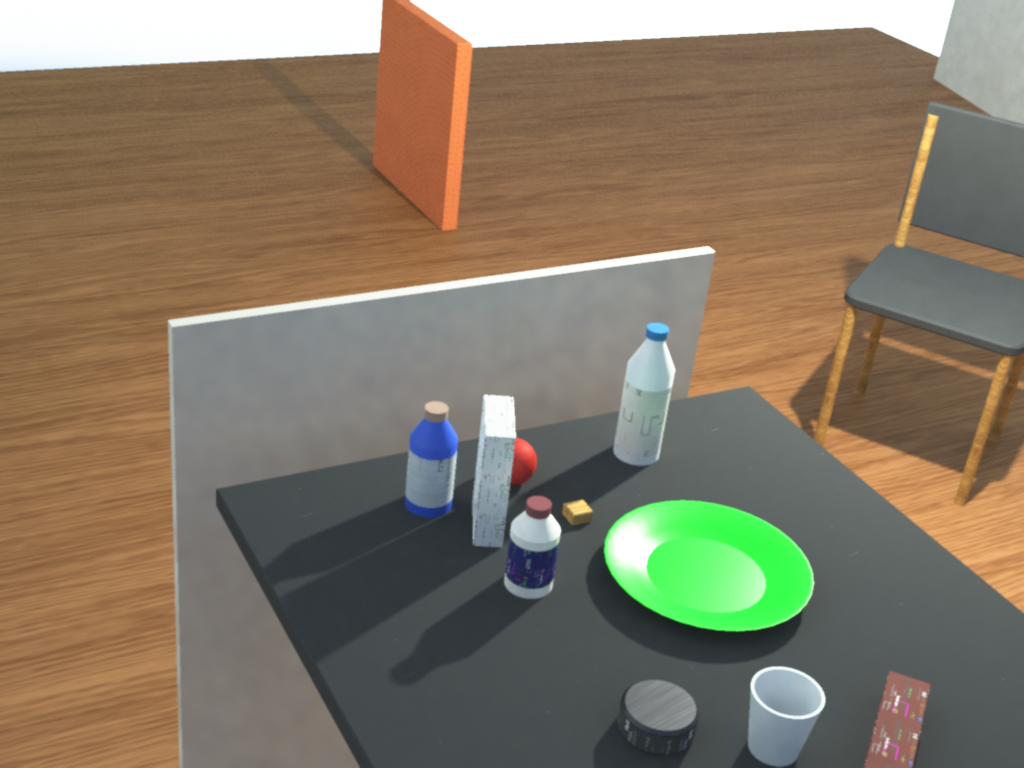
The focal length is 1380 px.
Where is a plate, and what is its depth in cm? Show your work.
Location: (708, 565)
Edge pixels: (606, 540), (811, 591)
Size in the image = sqrt((811 - 606)^2 + (591 - 540)^2) = 211 px
Physical size: about 26.0 cm
Depth = focal length * physical size / size in the image = 1380 * 26.0 / 211 = 170.0 cm
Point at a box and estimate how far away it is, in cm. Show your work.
Location: (493, 470)
Edge pixels: (485, 545), (501, 396)
Size in the image = sqrt((501 - 485)^2 + (545 - 396)^2) = 150 px
Physical size: about 19.0 cm
Depth = focal length * physical size / size in the image = 1380 * 19.0 / 150 = 174.8 cm
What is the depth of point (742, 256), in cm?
465.0
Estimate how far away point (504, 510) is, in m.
1.72
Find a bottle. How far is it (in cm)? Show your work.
Location: (532, 550)
Edge pixels: (526, 597), (540, 496)
Size in the image = sqrt((540 - 526)^2 + (597 - 496)^2) = 102 px
Physical size: about 12.8 cm
Depth = focal length * physical size / size in the image = 1380 * 12.8 / 102 = 173.2 cm
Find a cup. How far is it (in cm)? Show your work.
Location: (774, 728)
Edge pixels: (749, 714), (816, 718)
Size in the image = sqrt((816 - 749)^2 + (718 - 714)^2) = 67 px
Physical size: about 6.9 cm
Depth = focal length * physical size / size in the image = 1380 * 6.9 / 67 = 142.1 cm
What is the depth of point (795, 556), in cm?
176.7
